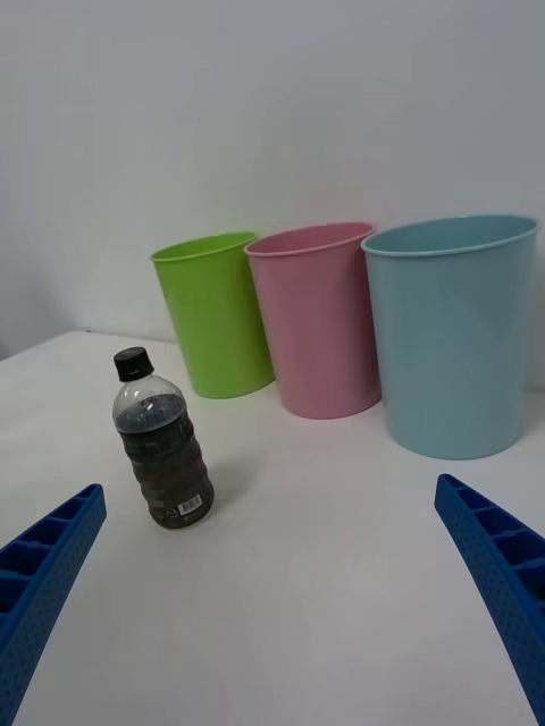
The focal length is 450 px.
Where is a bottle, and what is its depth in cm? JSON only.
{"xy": [153, 424], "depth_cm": 40.1}
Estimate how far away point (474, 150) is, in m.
0.49
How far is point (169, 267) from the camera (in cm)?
60.9
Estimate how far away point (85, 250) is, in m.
1.00
